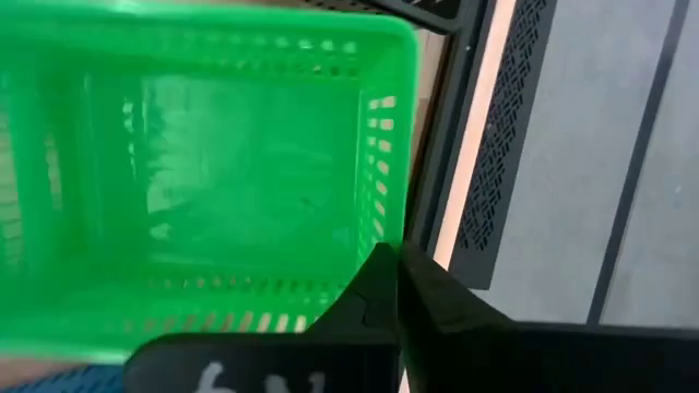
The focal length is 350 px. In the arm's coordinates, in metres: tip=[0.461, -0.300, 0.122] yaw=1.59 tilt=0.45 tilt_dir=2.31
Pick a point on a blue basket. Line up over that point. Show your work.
Blue basket: at (85, 376)
Where the gripper would land: (321, 223)
Offset right in the image ≈ -0.121 m
Offset up in the image ≈ -0.084 m
Image right, in the arm's axes = (cos(yaw), sin(yaw)) = (cos(1.59), sin(1.59)) = (-0.019, 1.000)
Image up, in the arm's axes = (-sin(yaw), cos(yaw)) = (-1.000, -0.019)
Move = offset right * image right + offset up * image up = -0.121 * (-0.019, 1.000) + (-0.084) * (-1.000, -0.019) = (0.086, -0.119) m
New position = tip + move = (0.461, -0.300) + (0.086, -0.119) = (0.547, -0.419) m
Distance to move = sqrt(0.086^2 + (-0.119)^2) = 0.147 m
Lined up to begin with (within 0.02 m)? 0.147 >= 0.02, so no
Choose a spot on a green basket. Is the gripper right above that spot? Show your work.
Green basket: at (208, 121)
Where the gripper would land: (321, 223)
Offset right in the image ≈ -0.054 m
Offset up in the image ≈ 0.051 m
Image right, in the arm's axes = (cos(yaw), sin(yaw)) = (cos(1.59), sin(1.59)) = (-0.019, 1.000)
Image up, in the arm's axes = (-sin(yaw), cos(yaw)) = (-1.000, -0.019)
Move = offset right * image right + offset up * image up = -0.054 * (-0.019, 1.000) + 0.051 * (-1.000, -0.019) = (-0.050, -0.055) m
New position = tip + move = (0.461, -0.300) + (-0.050, -0.055) = (0.411, -0.355) m
Distance to move = sqrt((-0.050)^2 + (-0.055)^2) = 0.074 m
Lined up (within 0.02 m)? 0.074 >= 0.02, so no
